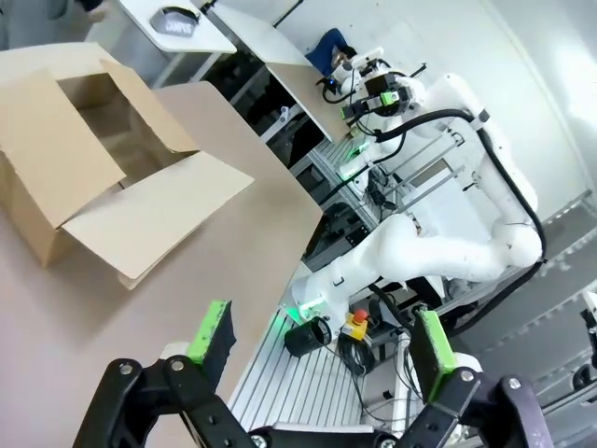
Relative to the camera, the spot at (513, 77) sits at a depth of 2.50 metres.
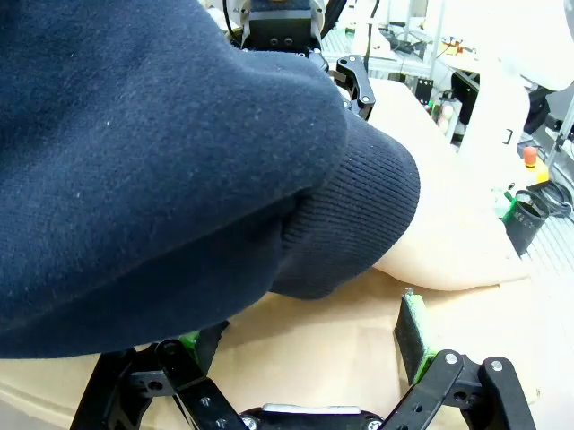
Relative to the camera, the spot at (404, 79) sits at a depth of 1.58 metres.
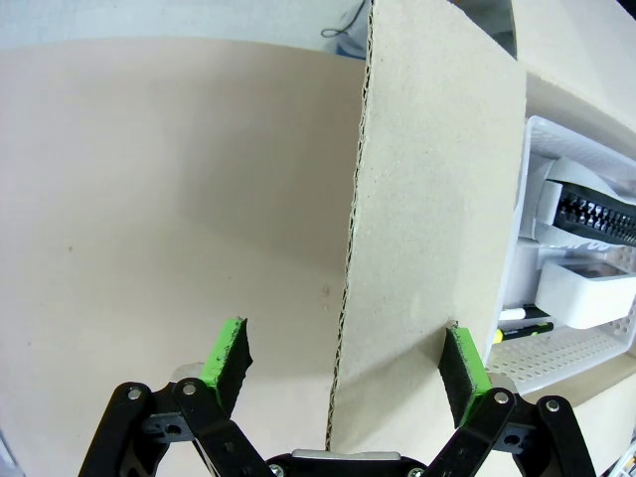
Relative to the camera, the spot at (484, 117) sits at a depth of 0.13 metres.
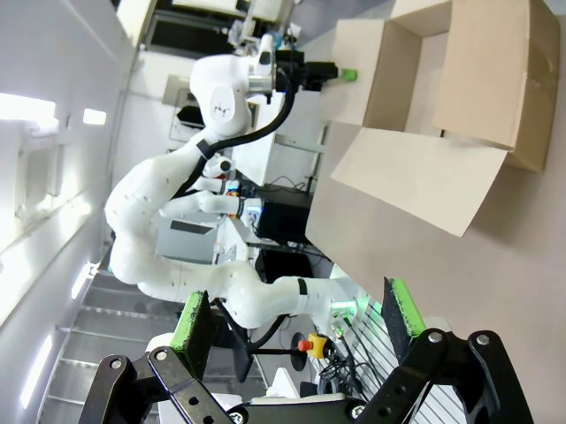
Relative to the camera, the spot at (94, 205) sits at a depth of 4.15 metres.
